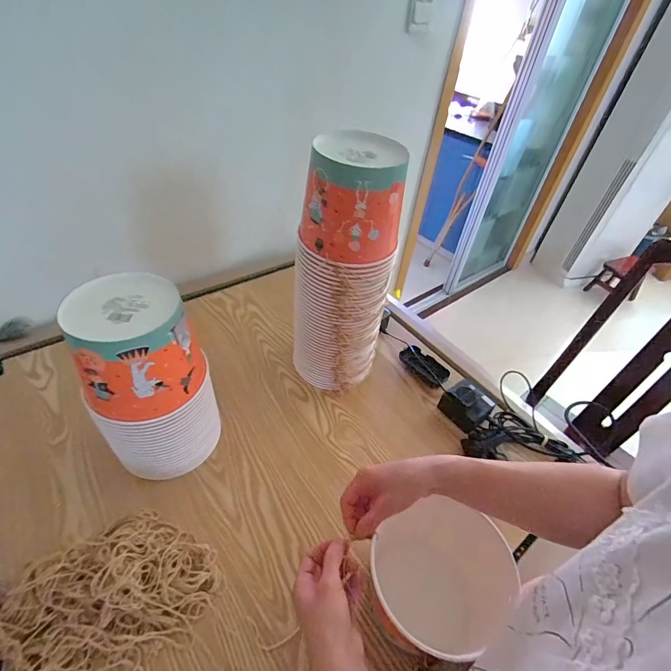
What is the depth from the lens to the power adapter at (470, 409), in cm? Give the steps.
Opposite edges: (448, 389), (483, 421)
Actual size across the view ≈ 9.2 cm
Size in the image = √((483 − 448)² + (421 − 389)²) = 47 px
Focal length ≈ 370 px
Distance from the camera = focal length × actual size / size in the image = 370 × 9.2 / 47 = 72.4 cm
